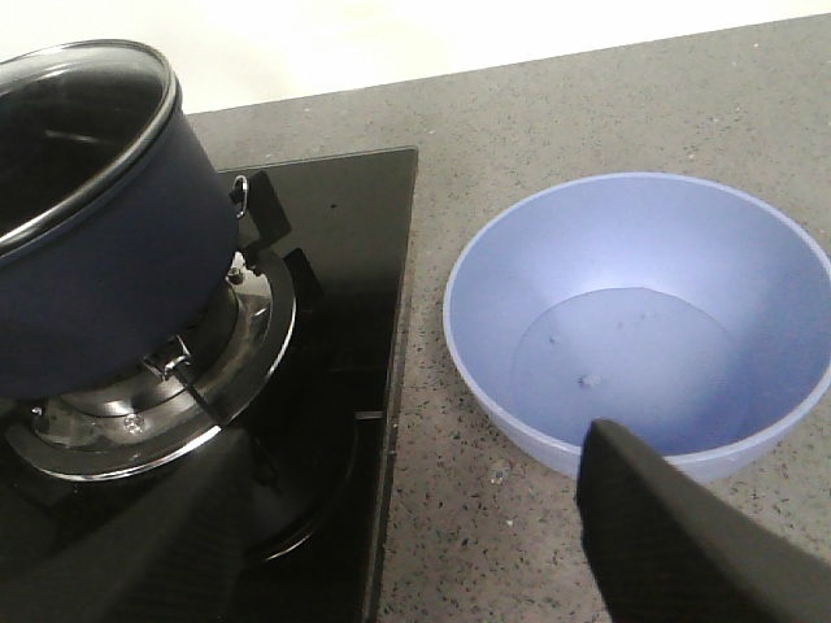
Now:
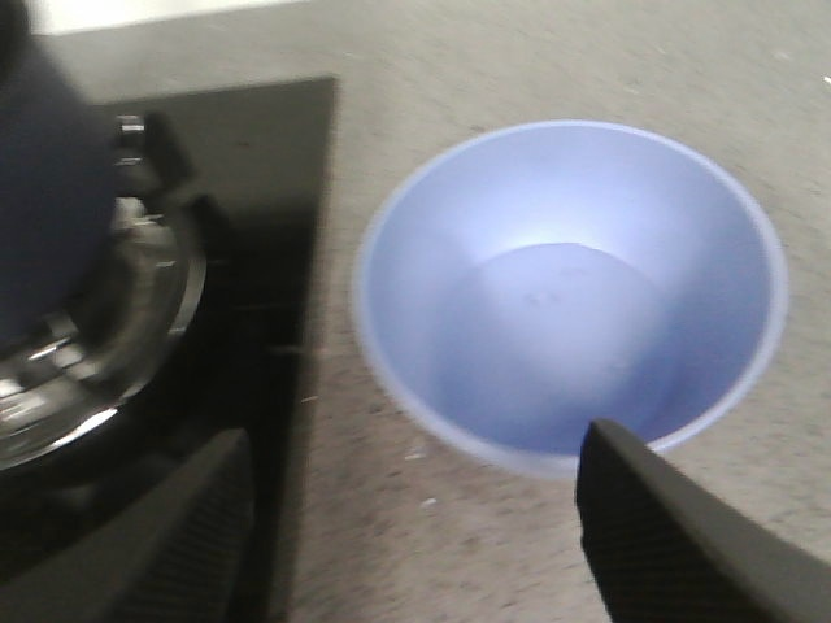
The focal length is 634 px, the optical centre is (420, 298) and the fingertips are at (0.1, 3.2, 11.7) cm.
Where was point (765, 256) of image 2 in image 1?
[828, 289]
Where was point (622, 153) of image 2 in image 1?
[682, 201]
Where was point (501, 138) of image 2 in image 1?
[568, 189]
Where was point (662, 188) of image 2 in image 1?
[724, 232]
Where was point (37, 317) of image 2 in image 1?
[164, 337]
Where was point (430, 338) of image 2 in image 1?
[508, 369]
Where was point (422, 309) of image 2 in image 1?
[501, 344]
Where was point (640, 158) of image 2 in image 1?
[700, 205]
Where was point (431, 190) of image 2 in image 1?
[504, 237]
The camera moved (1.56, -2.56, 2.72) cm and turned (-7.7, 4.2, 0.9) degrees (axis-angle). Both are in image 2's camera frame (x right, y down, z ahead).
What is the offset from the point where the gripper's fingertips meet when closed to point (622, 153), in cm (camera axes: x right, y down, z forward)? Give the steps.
Match in image 1: (682, 201)
Lens distortion: small
Without the rotation = (682, 201) rotated by (7.7, -4.2, -0.9) degrees = (634, 112)
Shift in y = 112 - 153 = -41 px
Pixels from centre = 112 - 298 = -186 px
Depth = (focal length * move down - pixels from centre * move ahead) / shift = (634 * (-2.56) - (-186) * 2.72) / (-41) = (-1623.04 - (-505.92)) / (-41) = -1117.12 / (-41) = 27.2 cm
Right of the camera = (x - centre x) * depth / focal length = (622 - 420) * 27.2 / 634 = 8.7 cm
Down from the camera = (y - centre y) * depth / focal length = (153 - 298) * 27.2 / 634 = -6.2 cm
From the fingertips = (right, down, depth) - fingertips = (8.7, -6.2, 27.2) - (0.1, 3.2, 11.7) = (8.6, -9.4, 15.5) cm
Is that point where the fingertips would close? no
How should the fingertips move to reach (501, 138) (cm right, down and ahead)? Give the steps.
Match in image 1: (568, 189)
Lens distortion: small
Without the rotation = (568, 189) rotated by (7.7, -4.2, -0.9) degrees = (521, 99)
Shift in y = 99 - 138 = -39 px
Pixels from centre = 99 - 298 = -199 px
Depth = (focal length * move down - pixels from centre * move ahead) / shift = (634 * (-2.56) - (-199) * 2.72) / (-39) = (-1623.04 - (-541.28)) / (-39) = -1081.76 / (-39) = 27.7 cm
Right of the camera = (x - centre x) * depth / focal length = (501 - 420) * 27.7 / 634 = 3.5 cm
Down from the camera = (y - centre y) * depth / focal length = (138 - 298) * 27.7 / 634 = -7.0 cm
From the fingertips = (right, down, depth) - fingertips = (3.5, -7.0, 27.7) - (0.1, 3.2, 11.7) = (3.4, -10.2, 16.0) cm
Is that point where the fingertips would close? no
